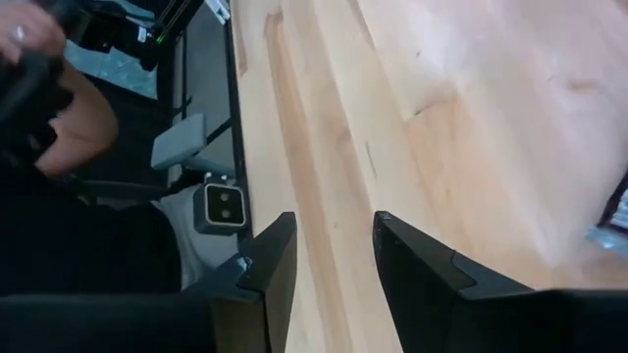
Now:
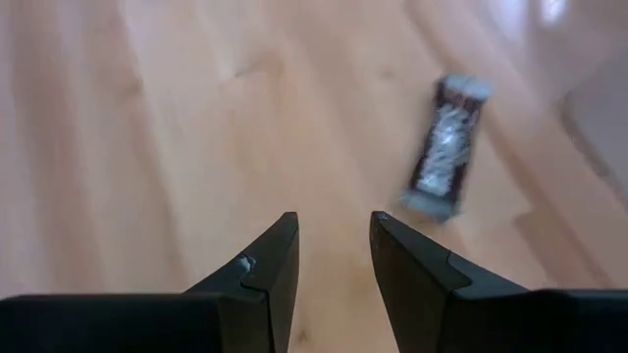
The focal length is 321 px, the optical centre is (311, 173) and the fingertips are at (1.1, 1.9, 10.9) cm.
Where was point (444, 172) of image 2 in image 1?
out of view
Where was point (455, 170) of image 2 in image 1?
out of view
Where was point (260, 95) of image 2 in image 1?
[435, 130]
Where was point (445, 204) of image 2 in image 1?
out of view
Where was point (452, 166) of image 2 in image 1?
out of view
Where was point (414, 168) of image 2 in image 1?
[607, 201]
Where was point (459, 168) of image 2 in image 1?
out of view
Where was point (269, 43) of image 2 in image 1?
[442, 84]
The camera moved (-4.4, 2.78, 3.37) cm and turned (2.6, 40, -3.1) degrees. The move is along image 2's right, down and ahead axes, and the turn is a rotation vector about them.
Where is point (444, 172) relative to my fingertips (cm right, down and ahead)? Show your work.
Same point in image 1: out of view, so can't triangulate
Depth ≈ 16.0 cm
Right of the camera = (x - centre x) · depth / focal length = (444 - 311) · 16.0 / 321 = 6.6 cm
Down from the camera = (y - centre y) · depth / focal length = (172 - 173) · 16.0 / 321 = 0.0 cm
Offset = (right, down, depth) - fingertips = (6.6, 0.0, 16.0) - (1.1, 1.9, 10.9) = (5.5, -1.9, 5.1) cm
If I closed now, would that point be between the fingertips? no
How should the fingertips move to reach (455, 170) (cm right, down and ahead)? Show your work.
Same point in image 1: out of view, so can't triangulate
Depth ≈ 16.0 cm
Right of the camera = (x - centre x) · depth / focal length = (455 - 311) · 16.0 / 321 = 7.2 cm
Down from the camera = (y - centre y) · depth / focal length = (170 - 173) · 16.0 / 321 = -0.1 cm
Offset = (right, down, depth) - fingertips = (7.2, -0.1, 16.0) - (1.1, 1.9, 10.9) = (6.1, -2.0, 5.1) cm
If I closed now, would that point be between the fingertips? no
